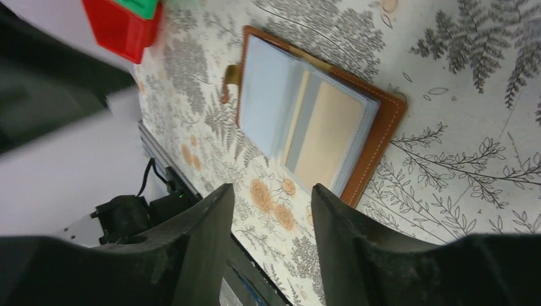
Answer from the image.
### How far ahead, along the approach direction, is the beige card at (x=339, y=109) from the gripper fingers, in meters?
0.056

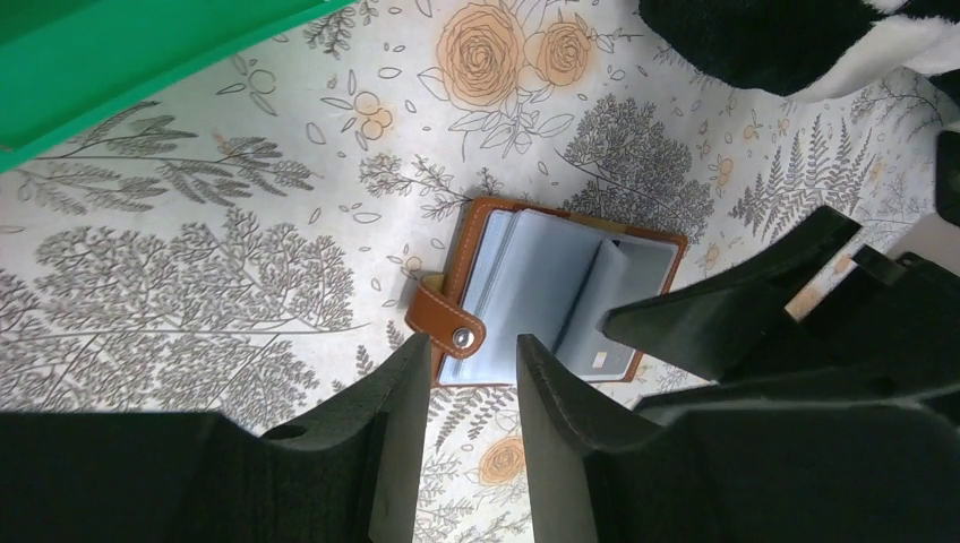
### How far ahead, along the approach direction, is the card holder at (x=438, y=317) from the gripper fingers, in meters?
0.045

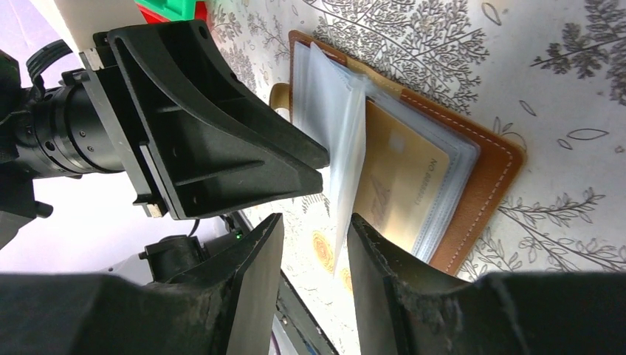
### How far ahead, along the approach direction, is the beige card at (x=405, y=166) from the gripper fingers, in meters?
0.014

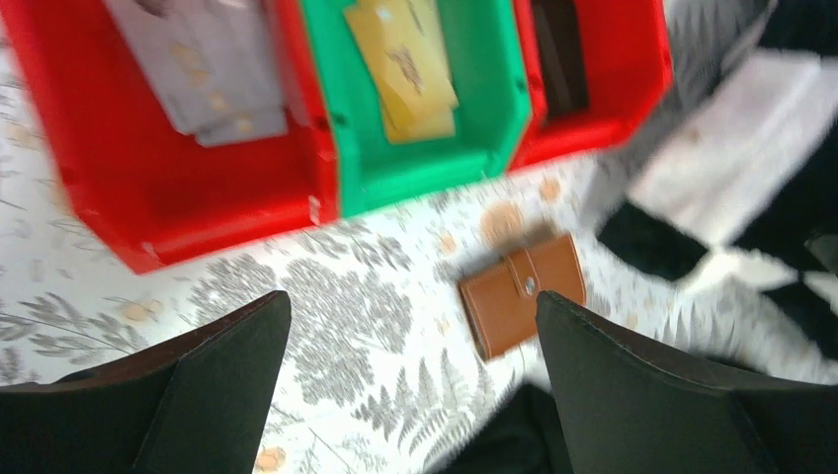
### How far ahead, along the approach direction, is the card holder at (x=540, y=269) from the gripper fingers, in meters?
0.121

